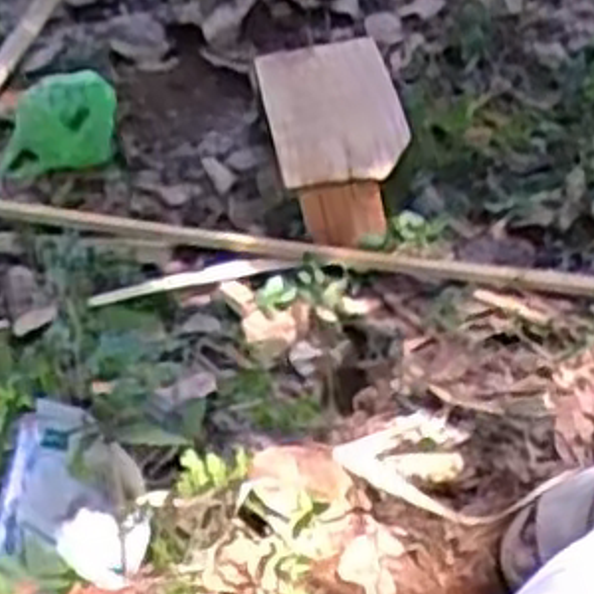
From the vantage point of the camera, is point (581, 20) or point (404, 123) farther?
point (581, 20)

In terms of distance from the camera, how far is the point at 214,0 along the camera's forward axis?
2157 mm

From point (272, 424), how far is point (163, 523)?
8.12 inches

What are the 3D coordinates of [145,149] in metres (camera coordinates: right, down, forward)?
(-0.239, -0.234, 1.946)

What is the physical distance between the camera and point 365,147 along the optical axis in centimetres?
169.3

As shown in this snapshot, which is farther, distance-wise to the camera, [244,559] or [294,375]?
[294,375]

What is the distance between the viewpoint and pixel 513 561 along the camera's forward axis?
42.63 inches

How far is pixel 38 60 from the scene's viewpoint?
2.163 m

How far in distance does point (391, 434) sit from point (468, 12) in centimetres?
102.6

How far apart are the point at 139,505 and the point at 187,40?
1153 mm

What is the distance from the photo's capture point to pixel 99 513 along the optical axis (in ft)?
3.903

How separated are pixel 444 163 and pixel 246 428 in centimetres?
64.4

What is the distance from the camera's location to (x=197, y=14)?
2.158m

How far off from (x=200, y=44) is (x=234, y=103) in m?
0.151

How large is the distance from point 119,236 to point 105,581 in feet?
2.325

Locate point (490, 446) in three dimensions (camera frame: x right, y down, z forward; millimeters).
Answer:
(193, 150, 1199)

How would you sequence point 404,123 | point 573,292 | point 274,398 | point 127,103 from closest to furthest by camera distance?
point 274,398, point 573,292, point 404,123, point 127,103

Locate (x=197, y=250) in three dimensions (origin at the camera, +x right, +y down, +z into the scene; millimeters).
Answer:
(-141, -66, 1736)

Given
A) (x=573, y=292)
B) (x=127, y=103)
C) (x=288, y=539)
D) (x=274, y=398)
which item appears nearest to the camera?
(x=288, y=539)

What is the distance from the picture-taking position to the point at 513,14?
6.714ft

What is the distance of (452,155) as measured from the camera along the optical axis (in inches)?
71.08

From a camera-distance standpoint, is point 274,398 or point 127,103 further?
point 127,103

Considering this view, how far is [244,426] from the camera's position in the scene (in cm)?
132.6
